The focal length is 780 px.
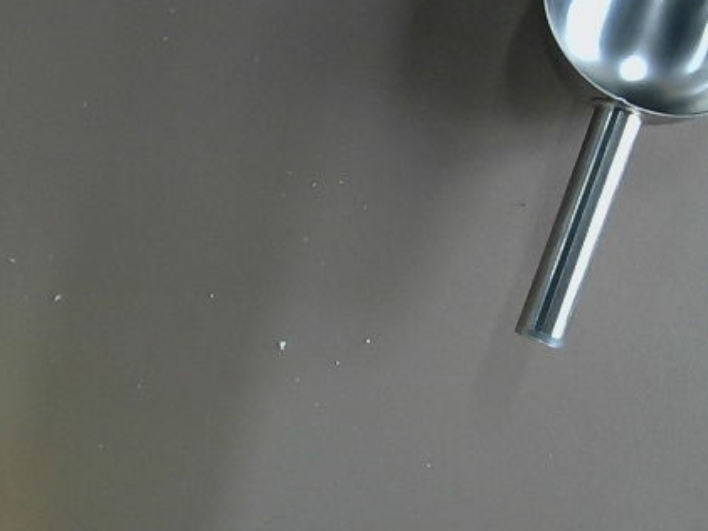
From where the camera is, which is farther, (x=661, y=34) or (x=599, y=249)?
(x=599, y=249)

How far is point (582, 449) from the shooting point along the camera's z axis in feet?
1.143

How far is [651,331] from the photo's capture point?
1.121 ft

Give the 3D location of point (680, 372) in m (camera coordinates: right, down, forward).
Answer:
(0.146, 0.048, 0.343)

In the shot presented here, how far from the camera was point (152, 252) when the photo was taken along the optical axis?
1.126 feet

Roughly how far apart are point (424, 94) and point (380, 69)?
0.022 metres

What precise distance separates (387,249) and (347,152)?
0.046 metres

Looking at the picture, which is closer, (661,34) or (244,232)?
(661,34)

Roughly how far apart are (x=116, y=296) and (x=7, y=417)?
7.1cm

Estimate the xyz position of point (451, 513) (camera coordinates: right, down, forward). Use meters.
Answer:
(0.044, 0.110, 0.353)

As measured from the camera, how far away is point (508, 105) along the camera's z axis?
1.089ft

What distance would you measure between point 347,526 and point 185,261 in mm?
137

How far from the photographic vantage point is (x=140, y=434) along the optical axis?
13.88 inches

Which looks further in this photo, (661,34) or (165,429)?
(165,429)

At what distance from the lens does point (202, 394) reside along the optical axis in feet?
1.148

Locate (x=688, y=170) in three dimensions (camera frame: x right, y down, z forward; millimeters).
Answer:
(148, -42, 333)

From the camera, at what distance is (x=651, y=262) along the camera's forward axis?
1.109ft

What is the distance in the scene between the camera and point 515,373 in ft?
1.134

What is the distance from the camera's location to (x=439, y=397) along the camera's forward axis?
0.348 metres

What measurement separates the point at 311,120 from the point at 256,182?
0.036 meters

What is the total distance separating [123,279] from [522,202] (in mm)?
176
